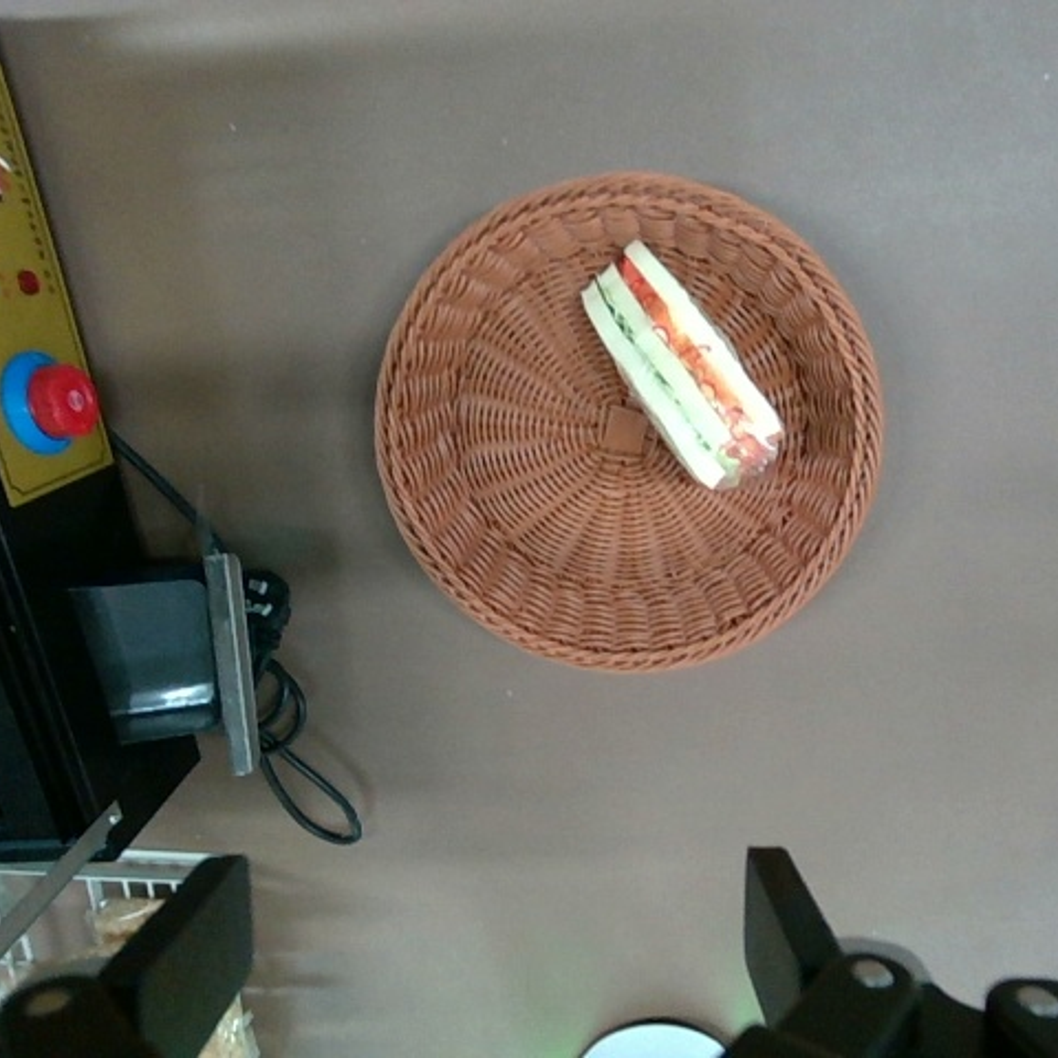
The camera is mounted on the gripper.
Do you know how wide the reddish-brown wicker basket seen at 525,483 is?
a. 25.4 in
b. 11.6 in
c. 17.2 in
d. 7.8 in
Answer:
b. 11.6 in
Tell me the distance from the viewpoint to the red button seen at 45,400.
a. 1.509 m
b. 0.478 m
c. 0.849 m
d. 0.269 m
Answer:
b. 0.478 m
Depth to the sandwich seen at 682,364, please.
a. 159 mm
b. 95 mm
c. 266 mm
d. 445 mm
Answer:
d. 445 mm
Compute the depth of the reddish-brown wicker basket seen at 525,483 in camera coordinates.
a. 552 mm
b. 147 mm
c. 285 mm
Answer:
a. 552 mm
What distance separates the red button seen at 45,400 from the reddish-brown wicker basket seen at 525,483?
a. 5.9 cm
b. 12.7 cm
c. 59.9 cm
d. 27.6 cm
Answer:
d. 27.6 cm
